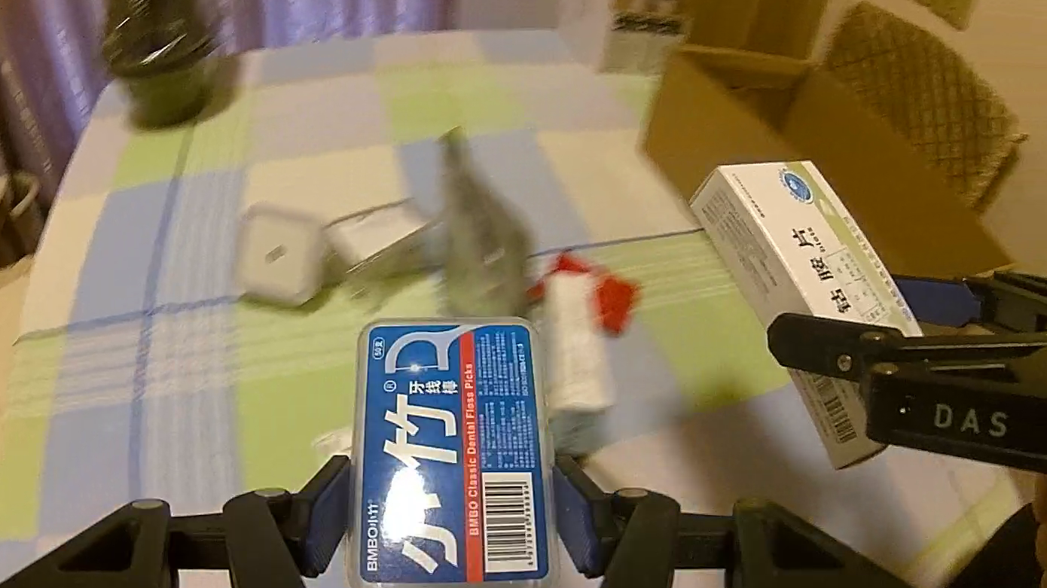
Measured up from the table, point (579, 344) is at 52 mm.
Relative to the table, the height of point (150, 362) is 0 mm.
